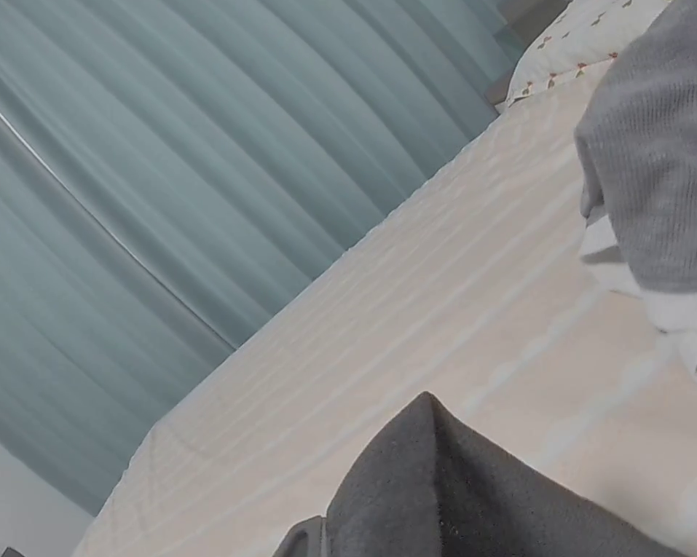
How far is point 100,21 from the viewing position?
1083 mm

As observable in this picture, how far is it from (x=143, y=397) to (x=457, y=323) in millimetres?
1646

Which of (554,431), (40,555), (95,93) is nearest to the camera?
(554,431)

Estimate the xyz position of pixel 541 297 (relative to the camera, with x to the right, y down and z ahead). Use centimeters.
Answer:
(15.6, 1.3, 28.7)

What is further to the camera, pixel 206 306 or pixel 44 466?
pixel 44 466

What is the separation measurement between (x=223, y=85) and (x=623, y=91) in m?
1.300

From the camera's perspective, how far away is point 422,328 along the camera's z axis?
0.394 m

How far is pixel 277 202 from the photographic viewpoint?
4.324 feet

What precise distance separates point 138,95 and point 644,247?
1.491m

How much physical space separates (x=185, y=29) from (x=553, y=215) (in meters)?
1.347

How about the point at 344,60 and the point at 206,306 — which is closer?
the point at 344,60

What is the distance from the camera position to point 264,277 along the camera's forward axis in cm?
139.0

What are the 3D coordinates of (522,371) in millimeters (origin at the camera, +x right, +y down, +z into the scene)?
(120, 61, 241)

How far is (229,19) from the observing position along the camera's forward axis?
1139mm

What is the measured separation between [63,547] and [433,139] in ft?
9.125

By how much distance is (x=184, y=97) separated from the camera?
3.923 ft

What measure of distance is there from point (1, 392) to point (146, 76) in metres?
1.752

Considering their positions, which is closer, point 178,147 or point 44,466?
point 178,147

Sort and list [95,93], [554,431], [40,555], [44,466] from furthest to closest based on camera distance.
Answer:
[44,466] → [40,555] → [95,93] → [554,431]

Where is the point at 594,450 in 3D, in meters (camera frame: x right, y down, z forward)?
(0.126, 0.082, 0.159)

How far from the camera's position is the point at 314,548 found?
67 mm

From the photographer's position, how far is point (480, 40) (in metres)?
1.256

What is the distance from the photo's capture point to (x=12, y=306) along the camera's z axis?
1.364 m
